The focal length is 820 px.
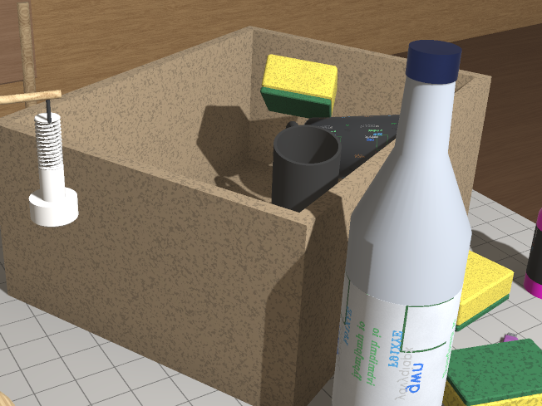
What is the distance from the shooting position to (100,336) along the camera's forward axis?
0.70 meters

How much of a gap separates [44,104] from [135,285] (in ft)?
0.62

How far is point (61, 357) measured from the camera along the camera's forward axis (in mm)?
676

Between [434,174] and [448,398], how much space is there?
0.23 meters

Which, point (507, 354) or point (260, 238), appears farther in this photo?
point (507, 354)

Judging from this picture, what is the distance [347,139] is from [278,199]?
0.10 m

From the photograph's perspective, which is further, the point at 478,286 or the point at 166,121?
the point at 166,121

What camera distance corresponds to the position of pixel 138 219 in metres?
0.62

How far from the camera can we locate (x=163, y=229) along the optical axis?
61.4 cm

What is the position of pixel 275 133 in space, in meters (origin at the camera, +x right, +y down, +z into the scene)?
(0.006, -0.086, 1.007)

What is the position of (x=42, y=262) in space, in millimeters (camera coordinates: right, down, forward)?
(-196, 51, 706)

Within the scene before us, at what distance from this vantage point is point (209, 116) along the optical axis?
93.9 centimetres

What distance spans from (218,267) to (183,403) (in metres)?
0.12

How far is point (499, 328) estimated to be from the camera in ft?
2.43

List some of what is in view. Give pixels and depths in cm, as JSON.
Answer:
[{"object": "mug", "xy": [301, 177], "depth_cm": 76.5}]

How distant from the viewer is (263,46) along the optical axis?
96.8cm

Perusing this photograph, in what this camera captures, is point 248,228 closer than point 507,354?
Yes

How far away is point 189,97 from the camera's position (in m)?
0.89
